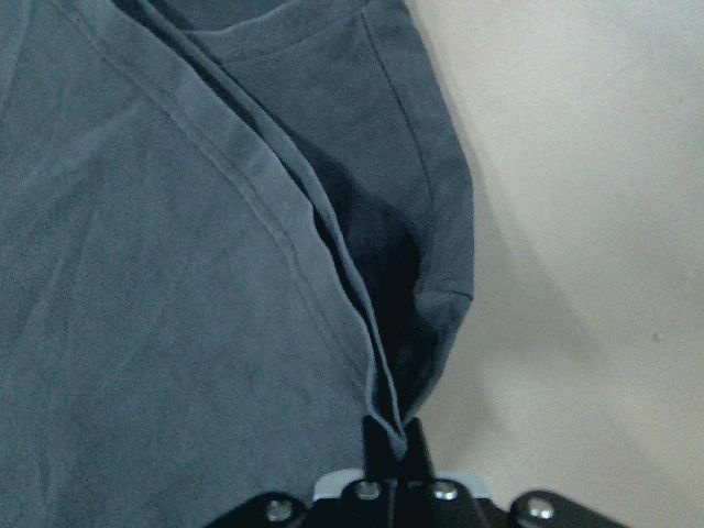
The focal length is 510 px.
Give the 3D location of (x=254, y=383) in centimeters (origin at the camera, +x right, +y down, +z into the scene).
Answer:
(-3.8, 4.7, 19.8)

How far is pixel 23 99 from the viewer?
0.242 metres

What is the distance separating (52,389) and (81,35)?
16.5 centimetres

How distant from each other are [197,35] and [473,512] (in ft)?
0.706

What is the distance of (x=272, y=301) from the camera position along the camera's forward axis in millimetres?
203

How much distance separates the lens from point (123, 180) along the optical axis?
227mm

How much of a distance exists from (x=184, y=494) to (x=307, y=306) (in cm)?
8.7

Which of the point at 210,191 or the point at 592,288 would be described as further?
the point at 210,191

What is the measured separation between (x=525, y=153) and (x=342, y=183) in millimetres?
73

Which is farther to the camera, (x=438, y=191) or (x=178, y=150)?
(x=178, y=150)

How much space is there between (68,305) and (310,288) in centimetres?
11.1

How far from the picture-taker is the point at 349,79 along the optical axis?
0.684 ft

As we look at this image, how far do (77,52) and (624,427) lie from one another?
0.286 meters

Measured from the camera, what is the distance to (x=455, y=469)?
189 millimetres

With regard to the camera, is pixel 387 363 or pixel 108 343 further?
pixel 108 343

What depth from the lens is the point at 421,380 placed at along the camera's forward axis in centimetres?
17.1

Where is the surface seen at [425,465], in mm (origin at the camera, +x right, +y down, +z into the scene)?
(17, 48, 121)

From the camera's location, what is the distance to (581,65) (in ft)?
0.659

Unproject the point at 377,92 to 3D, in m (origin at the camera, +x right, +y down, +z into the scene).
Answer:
(0.010, -0.068, 0.206)

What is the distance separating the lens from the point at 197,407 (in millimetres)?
202

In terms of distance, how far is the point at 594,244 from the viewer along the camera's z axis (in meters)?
0.192
